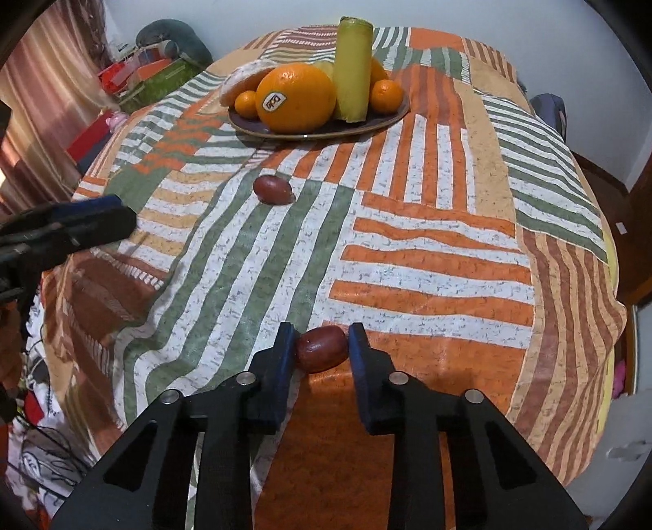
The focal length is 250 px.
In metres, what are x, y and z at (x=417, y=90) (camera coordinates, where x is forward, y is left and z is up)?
(0.232, -0.119, 0.218)

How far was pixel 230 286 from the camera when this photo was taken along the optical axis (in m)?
0.14

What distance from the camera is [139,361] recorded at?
0.10 m

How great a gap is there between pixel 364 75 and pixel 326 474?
27.6 centimetres

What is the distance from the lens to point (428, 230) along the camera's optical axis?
0.15 meters

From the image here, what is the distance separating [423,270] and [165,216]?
20.0cm

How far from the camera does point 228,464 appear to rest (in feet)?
0.14

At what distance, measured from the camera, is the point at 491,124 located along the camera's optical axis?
0.19 meters

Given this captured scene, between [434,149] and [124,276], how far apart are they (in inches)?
10.66

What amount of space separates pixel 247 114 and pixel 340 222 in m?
0.16

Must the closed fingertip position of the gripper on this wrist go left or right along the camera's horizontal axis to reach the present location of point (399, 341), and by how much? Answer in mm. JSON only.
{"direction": "right", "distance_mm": 38}

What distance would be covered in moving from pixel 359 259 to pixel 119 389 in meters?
0.15

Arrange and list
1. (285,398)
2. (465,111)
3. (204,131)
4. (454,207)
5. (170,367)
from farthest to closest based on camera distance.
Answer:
(204,131) > (465,111) > (454,207) > (170,367) > (285,398)

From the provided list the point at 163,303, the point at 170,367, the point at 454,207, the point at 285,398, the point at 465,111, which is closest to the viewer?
the point at 285,398

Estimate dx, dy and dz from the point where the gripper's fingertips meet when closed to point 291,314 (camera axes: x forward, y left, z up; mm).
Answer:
(4, 16, 13)

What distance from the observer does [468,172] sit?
0.16m

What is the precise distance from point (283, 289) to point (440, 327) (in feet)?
0.28

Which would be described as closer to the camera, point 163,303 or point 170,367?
point 170,367

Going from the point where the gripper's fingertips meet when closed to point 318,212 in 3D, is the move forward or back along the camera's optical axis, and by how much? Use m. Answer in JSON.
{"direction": "forward", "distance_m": 0.034}

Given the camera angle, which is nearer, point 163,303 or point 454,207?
point 163,303

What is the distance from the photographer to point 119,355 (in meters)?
0.10

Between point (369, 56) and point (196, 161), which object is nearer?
point (369, 56)

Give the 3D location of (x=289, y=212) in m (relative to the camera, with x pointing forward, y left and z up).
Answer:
(0.162, 0.019, 0.038)

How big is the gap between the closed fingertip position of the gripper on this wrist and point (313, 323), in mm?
10

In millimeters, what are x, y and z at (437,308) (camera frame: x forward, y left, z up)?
(118, -61, -19)

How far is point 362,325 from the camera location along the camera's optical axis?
11.6 cm

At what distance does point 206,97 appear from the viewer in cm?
30.2
